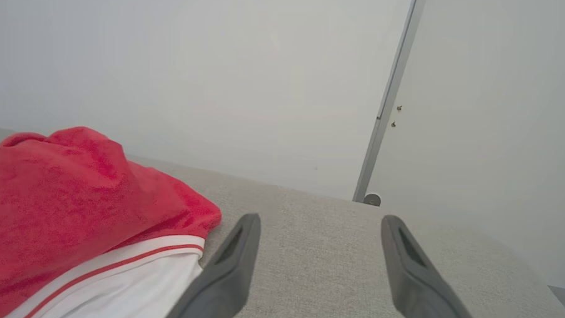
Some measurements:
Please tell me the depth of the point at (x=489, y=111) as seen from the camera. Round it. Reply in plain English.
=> The estimated depth of the point at (x=489, y=111) from the camera is 59cm.
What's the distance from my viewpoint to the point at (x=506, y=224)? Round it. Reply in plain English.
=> The range from the camera to the point at (x=506, y=224) is 69cm.
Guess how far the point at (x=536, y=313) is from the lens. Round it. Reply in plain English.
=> Seen from the camera, the point at (x=536, y=313) lies at a depth of 30cm.
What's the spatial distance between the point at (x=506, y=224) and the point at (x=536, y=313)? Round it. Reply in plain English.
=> The actual distance between the point at (x=506, y=224) and the point at (x=536, y=313) is close to 47cm.
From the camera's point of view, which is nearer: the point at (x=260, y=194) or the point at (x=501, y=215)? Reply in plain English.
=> Comparing the point at (x=260, y=194) with the point at (x=501, y=215), the nearer to the camera is the point at (x=260, y=194).
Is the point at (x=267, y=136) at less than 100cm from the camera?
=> yep
